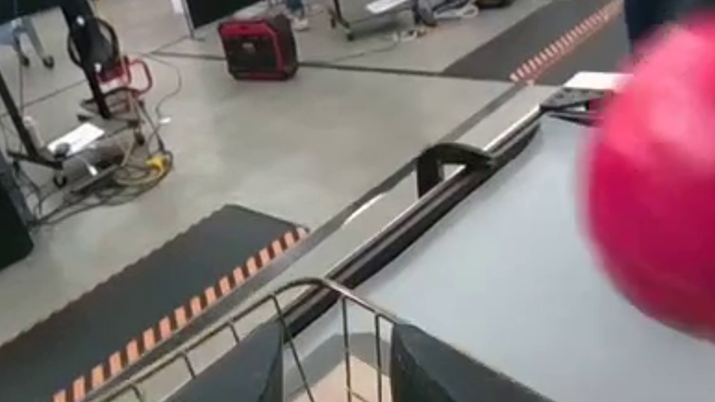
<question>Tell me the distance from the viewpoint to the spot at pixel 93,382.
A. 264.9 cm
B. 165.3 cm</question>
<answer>B</answer>
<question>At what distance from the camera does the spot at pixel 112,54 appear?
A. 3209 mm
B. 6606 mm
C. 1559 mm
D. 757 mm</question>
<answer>A</answer>
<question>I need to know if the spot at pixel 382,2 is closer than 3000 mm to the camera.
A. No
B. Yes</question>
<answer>A</answer>
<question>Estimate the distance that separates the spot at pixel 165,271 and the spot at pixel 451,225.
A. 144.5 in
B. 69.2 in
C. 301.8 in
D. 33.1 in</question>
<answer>B</answer>
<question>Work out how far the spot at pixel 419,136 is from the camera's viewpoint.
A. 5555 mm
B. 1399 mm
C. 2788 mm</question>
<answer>C</answer>
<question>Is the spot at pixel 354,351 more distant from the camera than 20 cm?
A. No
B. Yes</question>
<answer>B</answer>
